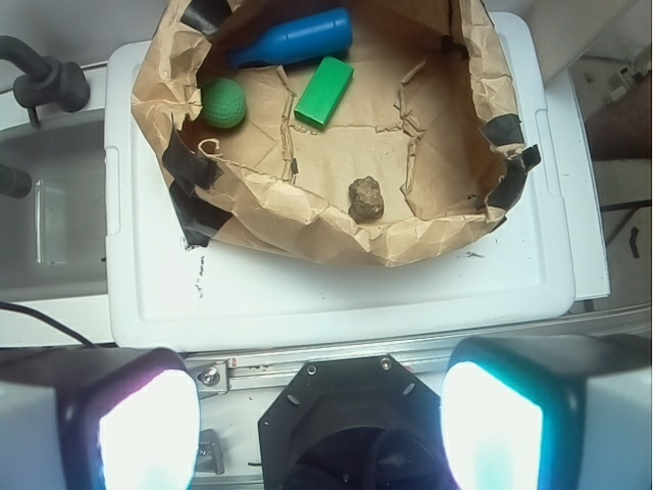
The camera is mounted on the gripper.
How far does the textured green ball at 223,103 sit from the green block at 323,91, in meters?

About 0.088 meters

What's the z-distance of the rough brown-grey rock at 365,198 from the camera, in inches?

About 10.7 inches

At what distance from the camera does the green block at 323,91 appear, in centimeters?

About 29.5 centimeters

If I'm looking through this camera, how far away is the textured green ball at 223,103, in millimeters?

About 276 millimeters

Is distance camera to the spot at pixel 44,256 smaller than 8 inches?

No

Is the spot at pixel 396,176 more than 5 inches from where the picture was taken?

Yes

